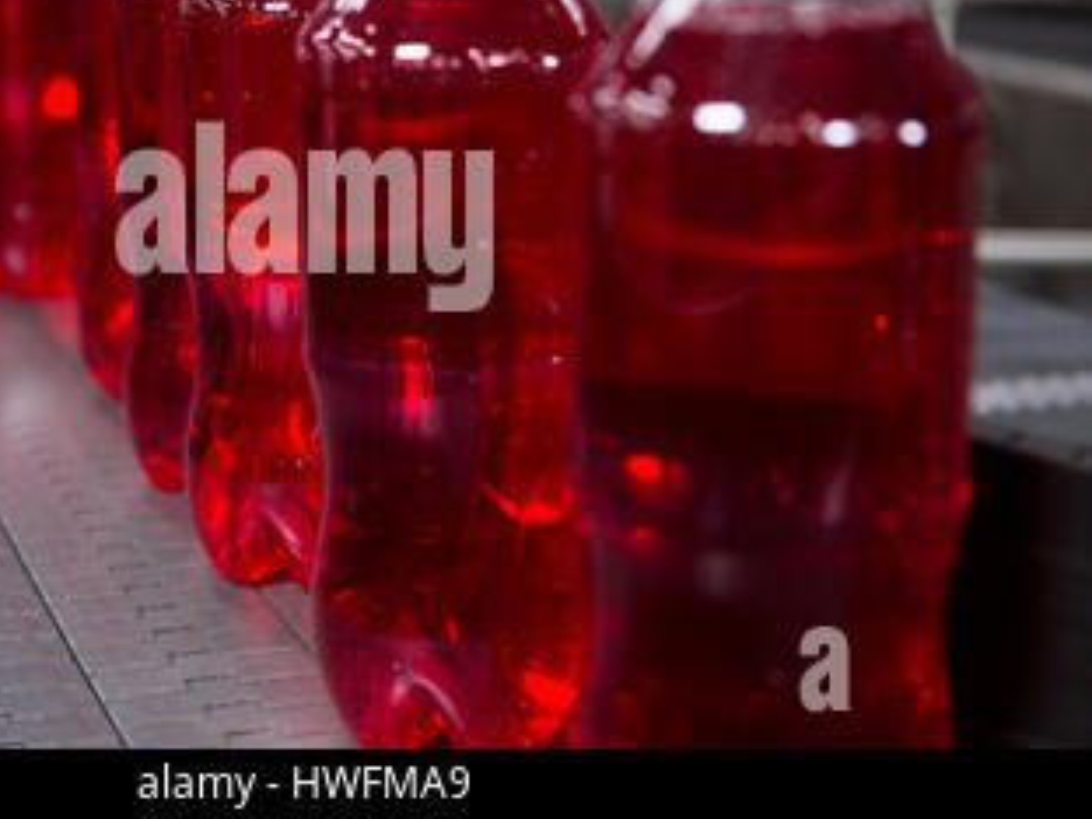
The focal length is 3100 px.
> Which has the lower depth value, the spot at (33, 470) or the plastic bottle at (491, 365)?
plastic bottle at (491, 365)
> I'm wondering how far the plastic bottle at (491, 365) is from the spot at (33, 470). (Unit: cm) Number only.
32.8
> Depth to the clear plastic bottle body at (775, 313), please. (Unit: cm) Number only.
75.7
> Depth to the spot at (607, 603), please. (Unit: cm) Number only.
79.8
